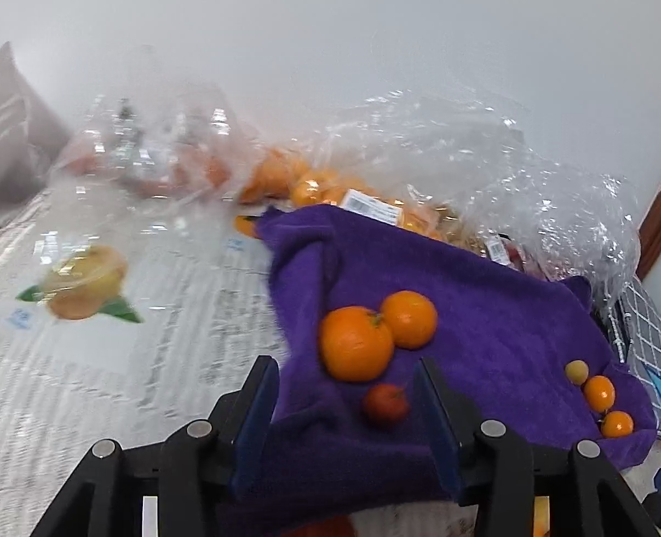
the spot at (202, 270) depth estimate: 224 mm
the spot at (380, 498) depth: 127 mm
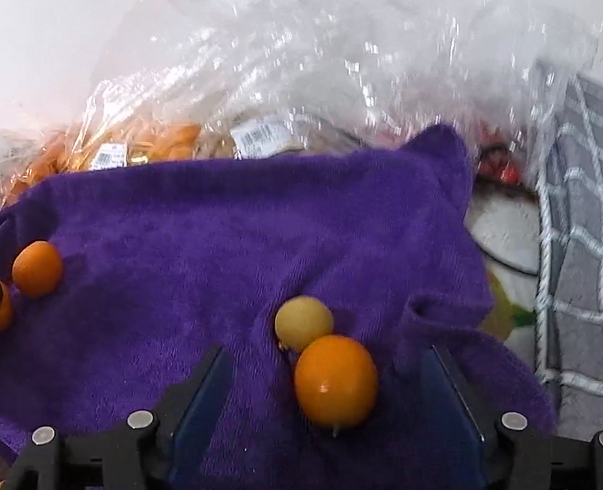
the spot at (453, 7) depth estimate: 170 mm
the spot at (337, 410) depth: 113 mm
